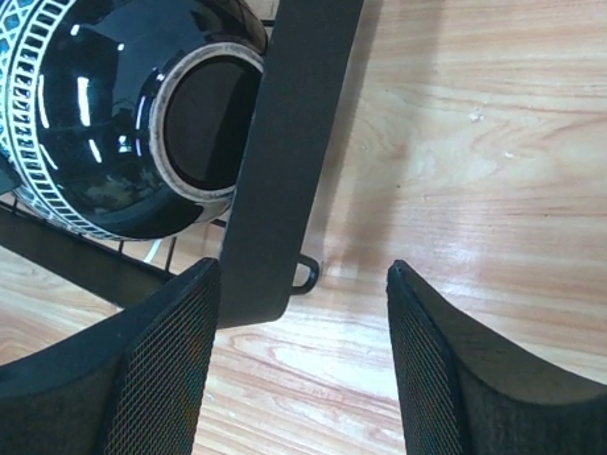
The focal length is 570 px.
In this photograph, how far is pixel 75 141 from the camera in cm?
17.0

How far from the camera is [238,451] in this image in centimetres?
28.1

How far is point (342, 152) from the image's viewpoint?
0.253 meters

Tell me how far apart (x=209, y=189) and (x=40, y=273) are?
0.247 metres

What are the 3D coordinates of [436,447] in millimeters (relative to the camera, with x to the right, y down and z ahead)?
(19, 31, 81)

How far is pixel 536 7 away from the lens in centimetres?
20.7

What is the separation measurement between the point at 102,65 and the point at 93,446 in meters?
0.125

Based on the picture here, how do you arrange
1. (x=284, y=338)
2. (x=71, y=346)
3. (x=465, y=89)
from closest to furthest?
(x=71, y=346), (x=465, y=89), (x=284, y=338)

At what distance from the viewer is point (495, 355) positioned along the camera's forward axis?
8.5 cm

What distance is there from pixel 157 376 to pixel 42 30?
121 millimetres

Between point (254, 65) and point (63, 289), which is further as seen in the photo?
point (63, 289)

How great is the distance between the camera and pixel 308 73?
0.192m

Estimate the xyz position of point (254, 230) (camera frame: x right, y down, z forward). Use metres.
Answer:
(-0.016, 0.001, 0.192)

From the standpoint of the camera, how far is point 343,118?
25.3cm

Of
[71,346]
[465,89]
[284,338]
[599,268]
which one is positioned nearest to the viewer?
[71,346]

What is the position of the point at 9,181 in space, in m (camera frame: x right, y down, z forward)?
(-0.093, -0.015, 0.181)

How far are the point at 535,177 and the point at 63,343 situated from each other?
0.563ft

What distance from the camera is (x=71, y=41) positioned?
0.165m

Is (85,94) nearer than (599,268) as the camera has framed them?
Yes

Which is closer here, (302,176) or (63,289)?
(302,176)

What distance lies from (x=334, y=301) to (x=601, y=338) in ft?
0.352

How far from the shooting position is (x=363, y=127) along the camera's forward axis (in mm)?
247
